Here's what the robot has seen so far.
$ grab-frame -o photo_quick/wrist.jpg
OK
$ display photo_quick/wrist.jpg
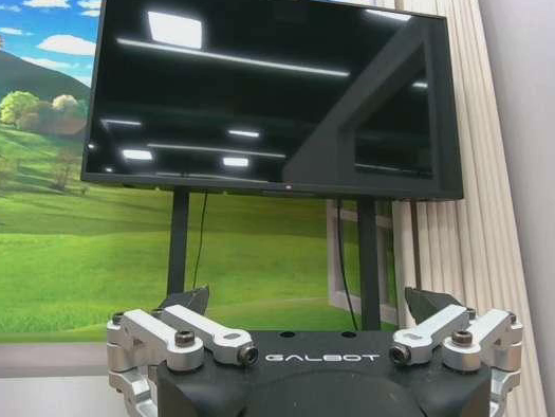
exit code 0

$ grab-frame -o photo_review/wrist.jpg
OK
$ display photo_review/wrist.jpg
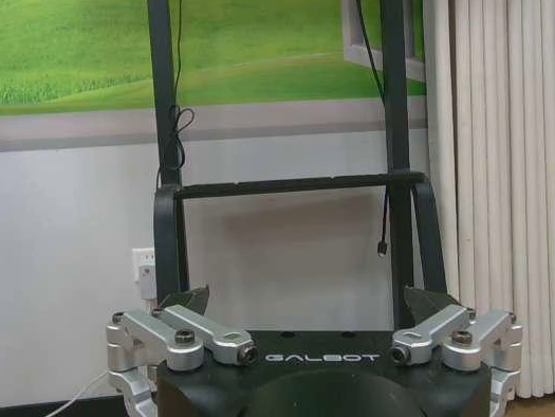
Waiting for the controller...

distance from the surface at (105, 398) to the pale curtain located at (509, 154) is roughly 1151 millimetres
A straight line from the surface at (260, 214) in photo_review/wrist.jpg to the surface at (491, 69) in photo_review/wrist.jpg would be 639 millimetres long.
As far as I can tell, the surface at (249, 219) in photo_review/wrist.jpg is 1041 millimetres from the camera.
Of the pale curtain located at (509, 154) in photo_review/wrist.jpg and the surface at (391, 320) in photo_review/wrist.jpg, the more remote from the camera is the surface at (391, 320) in photo_review/wrist.jpg.
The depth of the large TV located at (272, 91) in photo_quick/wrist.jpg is 1052 millimetres.
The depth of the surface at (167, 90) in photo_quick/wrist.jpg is 1008 millimetres.
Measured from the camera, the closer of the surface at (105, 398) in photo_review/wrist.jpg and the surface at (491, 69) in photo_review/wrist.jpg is the surface at (491, 69) in photo_review/wrist.jpg.
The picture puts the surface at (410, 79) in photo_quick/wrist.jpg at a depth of 1126 millimetres.
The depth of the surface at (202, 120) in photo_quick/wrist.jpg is 1008 millimetres.
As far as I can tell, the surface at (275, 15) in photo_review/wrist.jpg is 997 millimetres from the camera.
